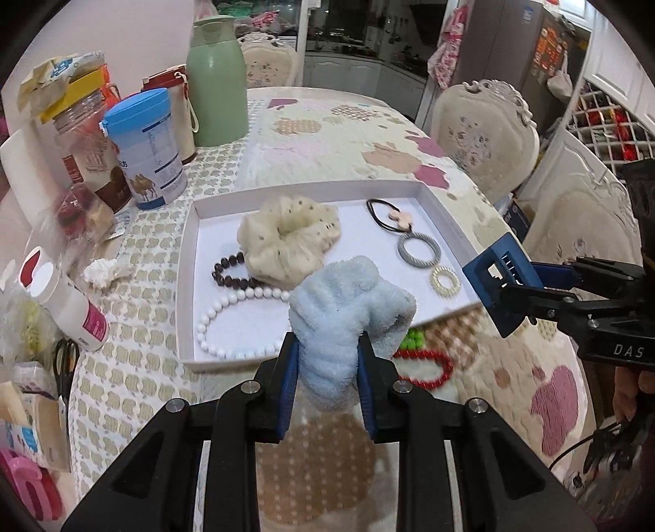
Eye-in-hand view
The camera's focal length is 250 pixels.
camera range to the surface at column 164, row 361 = 19.8 cm.
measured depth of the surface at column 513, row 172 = 58.0 cm.
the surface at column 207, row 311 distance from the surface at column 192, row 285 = 4.2 cm.
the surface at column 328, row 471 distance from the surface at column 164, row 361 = 18.1 cm.
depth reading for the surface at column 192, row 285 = 24.5 cm.
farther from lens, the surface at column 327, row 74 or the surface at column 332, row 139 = The surface at column 327, row 74.
